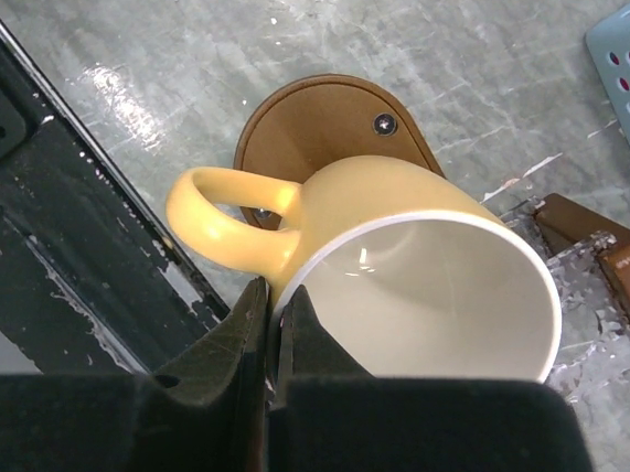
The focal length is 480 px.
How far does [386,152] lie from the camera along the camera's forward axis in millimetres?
248

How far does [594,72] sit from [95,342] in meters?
0.335

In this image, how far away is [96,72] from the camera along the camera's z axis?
25.0 centimetres

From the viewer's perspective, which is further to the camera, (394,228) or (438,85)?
(438,85)

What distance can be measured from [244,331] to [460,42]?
0.724 ft

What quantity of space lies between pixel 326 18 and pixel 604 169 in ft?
0.607

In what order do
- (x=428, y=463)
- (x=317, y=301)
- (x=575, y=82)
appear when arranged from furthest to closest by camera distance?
(x=575, y=82), (x=317, y=301), (x=428, y=463)

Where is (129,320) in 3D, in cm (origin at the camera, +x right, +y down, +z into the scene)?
(-11.7, 5.3, 29.8)

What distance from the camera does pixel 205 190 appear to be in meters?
0.154

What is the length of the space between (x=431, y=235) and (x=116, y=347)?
0.220m

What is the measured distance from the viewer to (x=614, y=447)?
0.361 metres

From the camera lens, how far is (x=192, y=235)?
0.130 meters

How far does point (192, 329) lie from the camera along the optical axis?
11.98 inches

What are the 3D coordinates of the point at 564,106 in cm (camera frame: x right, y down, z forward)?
(14.0, -7.3, 27.3)

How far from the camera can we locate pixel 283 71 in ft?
0.840

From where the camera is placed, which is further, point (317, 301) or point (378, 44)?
point (378, 44)

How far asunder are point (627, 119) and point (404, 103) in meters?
0.121

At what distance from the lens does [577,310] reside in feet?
0.718

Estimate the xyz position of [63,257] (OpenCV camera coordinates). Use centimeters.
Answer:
(-15.1, 1.3, 28.0)

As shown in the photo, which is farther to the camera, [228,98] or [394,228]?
[228,98]

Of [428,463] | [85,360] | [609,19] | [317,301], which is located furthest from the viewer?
[85,360]

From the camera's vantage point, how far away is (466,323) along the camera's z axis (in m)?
0.170

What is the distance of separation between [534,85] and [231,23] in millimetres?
169
